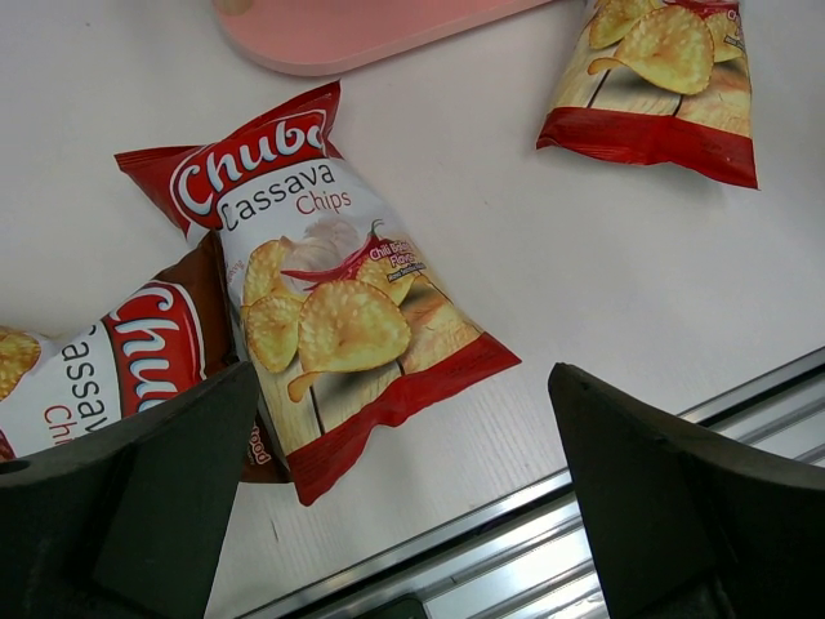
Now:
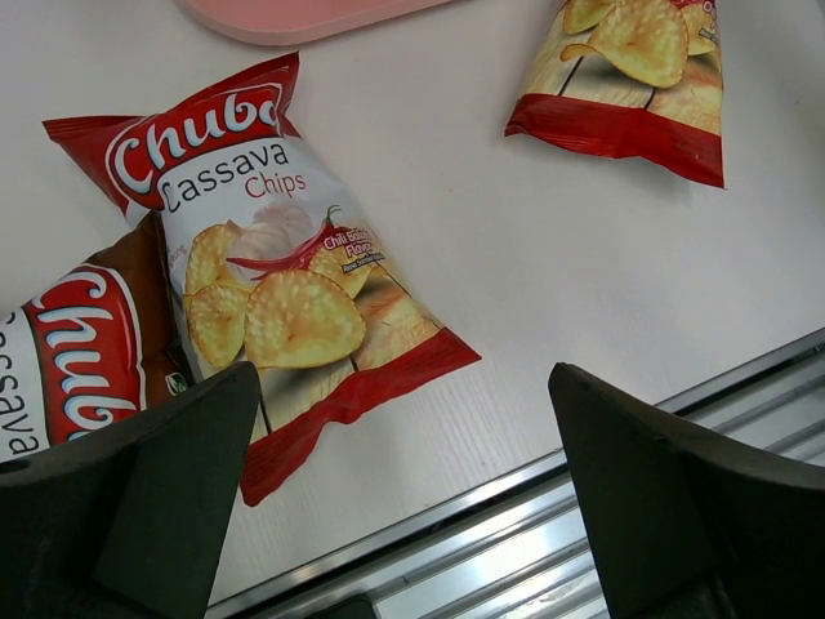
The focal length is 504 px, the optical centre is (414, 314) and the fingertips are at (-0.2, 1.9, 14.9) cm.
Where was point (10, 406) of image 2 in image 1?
[92, 410]
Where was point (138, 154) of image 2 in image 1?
[199, 179]
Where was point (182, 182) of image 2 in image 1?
[239, 203]
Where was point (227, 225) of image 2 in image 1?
[281, 240]
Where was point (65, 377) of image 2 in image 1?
[138, 383]
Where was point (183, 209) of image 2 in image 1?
[241, 227]
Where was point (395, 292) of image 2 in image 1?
[437, 299]
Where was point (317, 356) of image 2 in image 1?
[366, 360]
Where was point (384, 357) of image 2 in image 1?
[429, 361]
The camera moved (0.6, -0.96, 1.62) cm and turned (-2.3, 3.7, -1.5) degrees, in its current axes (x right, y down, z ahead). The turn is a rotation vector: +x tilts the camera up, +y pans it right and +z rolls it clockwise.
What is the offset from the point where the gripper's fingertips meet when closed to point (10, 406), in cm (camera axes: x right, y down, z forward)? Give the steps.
Same point in image 1: (92, 410)
Lens distortion: small
Corrected for the turn = (92, 410) rotated by (2.3, -3.7, 1.5) degrees = (44, 384)
Disparity in x = 44 - 10 = 34 px
Pixels from centre = 44 - 414 = -370 px
Depth = (focal length × move right - pixels from centre × move ahead) / disparity = (504 × 0.6 - (-370) × 1.62) / 34 = (302.4 - (-599.4)) / 34 = 901.8 / 34 = 26.5 cm
Right of the camera ≈ -21.5 cm
Down from the camera ≈ 4.9 cm
Offset = (right, down, depth) - fingertips = (-21.5, 4.9, 26.5) - (-0.2, 1.9, 14.9) = (-21.3, 3.0, 11.6) cm
Between the fingers? no
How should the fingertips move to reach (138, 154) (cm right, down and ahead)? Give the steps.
Same point in image 1: (199, 179)
Lens distortion: small
Corrected for the turn = (199, 179) rotated by (2.3, -3.7, 1.5) degrees = (161, 146)
Disparity in x = 161 - 138 = 23 px
Pixels from centre = 161 - 414 = -253 px
Depth = (focal length × move right - pixels from centre × move ahead) / disparity = (504 × 0.6 - (-253) × 1.62) / 23 = (302.4 - (-409.86)) / 23 = 712.26 / 23 = 31.0 cm
Right of the camera ≈ -17.2 cm
Down from the camera ≈ -10.0 cm
Offset = (right, down, depth) - fingertips = (-17.2, -10.0, 31.0) - (-0.2, 1.9, 14.9) = (-17.0, -11.9, 16.1) cm
Between the fingers? no
